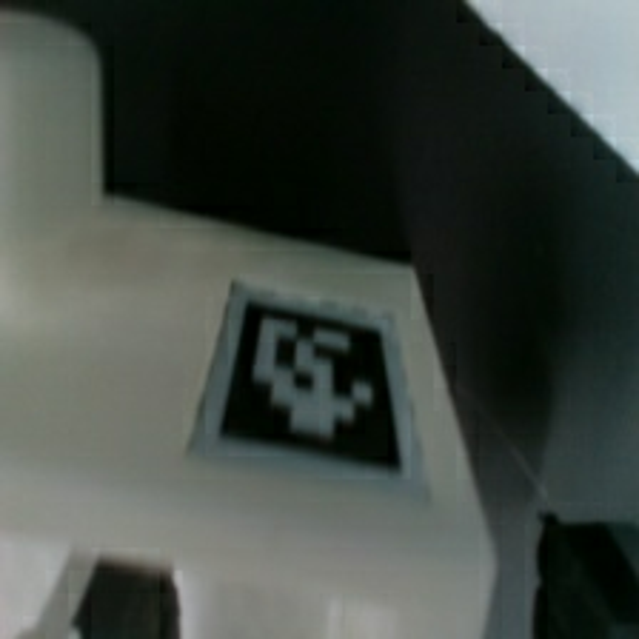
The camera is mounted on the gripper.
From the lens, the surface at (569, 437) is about 9.1 centimeters away.
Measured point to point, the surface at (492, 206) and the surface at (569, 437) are 3.4 centimeters apart.
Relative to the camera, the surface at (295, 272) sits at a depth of 6.9 centimeters.
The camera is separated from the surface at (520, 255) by 8.1 centimeters.
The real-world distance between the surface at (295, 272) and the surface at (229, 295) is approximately 1.2 centimeters.
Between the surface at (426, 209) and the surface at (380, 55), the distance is 1.7 centimeters.
